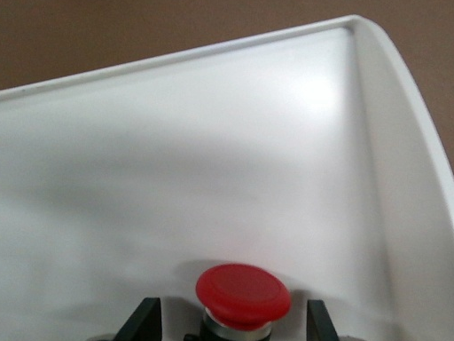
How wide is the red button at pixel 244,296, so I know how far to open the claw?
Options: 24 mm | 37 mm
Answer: 37 mm
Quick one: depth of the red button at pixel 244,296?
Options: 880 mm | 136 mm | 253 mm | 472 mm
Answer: 136 mm
